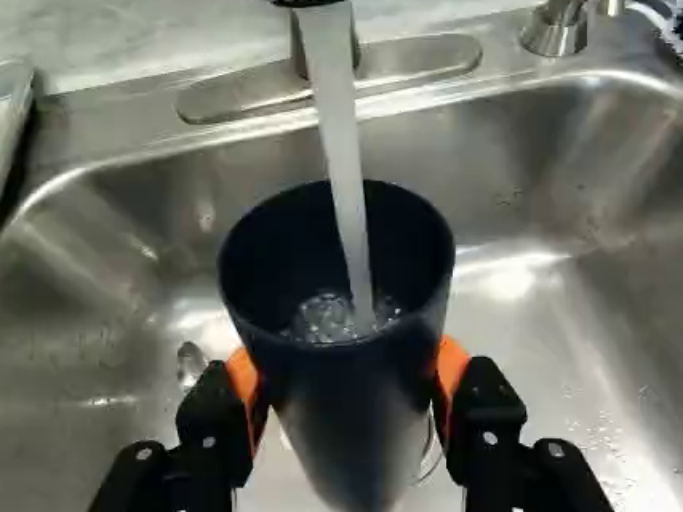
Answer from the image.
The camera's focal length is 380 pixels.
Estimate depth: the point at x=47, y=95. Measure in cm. 36.5 cm.
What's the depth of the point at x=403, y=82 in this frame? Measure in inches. 12.4 in.
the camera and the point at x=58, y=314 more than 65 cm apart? No.
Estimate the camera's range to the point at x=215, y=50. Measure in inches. 14.6 in.
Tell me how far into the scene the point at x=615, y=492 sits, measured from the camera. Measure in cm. 32.5 cm.
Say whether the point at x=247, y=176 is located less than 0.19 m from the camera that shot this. No.
